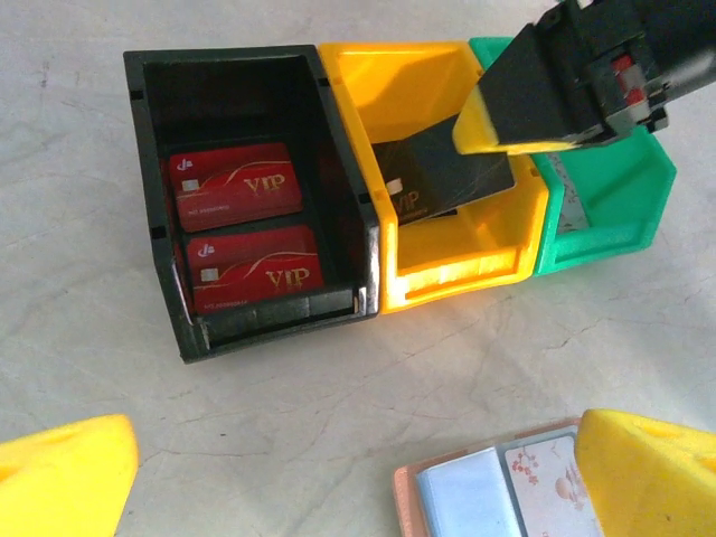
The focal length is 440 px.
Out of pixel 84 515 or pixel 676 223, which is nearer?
pixel 84 515

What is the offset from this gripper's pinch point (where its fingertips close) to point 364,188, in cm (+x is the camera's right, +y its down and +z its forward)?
(0.7, -8.2, 16.2)

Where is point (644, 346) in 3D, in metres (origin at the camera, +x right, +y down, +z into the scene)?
(0.238, 0.062, 0.352)

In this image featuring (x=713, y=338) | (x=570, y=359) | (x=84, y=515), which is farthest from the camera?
(x=713, y=338)

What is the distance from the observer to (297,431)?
27.0cm

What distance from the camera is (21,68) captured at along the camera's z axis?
327 mm

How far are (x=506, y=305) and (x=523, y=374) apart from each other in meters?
0.052

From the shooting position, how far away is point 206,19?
1.271ft

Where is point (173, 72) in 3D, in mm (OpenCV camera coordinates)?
(-109, -122, 268)

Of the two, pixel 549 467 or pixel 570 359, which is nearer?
pixel 549 467

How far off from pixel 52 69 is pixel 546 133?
1.167ft

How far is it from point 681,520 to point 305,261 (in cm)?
26.1

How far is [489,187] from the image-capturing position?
267 mm

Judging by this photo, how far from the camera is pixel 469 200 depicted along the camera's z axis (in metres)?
0.272

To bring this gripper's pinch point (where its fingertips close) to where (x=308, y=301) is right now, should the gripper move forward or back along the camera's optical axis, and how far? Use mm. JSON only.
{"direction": "forward", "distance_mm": 166}

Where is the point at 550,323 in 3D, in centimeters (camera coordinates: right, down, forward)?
(15.5, 4.2, 34.1)

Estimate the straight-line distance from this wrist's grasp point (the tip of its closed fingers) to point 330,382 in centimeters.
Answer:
19.7

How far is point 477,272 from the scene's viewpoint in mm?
299

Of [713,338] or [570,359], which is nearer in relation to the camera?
[570,359]

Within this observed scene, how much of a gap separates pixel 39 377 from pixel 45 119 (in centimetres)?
18.8

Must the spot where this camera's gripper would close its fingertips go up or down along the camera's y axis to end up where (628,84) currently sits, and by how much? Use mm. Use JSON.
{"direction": "up", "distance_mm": 110}

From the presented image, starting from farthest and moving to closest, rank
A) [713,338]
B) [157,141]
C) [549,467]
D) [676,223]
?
1. [676,223]
2. [713,338]
3. [549,467]
4. [157,141]

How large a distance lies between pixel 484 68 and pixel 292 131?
0.151 metres

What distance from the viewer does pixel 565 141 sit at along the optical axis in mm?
217

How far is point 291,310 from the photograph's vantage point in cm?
25.7

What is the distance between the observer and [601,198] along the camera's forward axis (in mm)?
375

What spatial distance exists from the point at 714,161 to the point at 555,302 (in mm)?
294
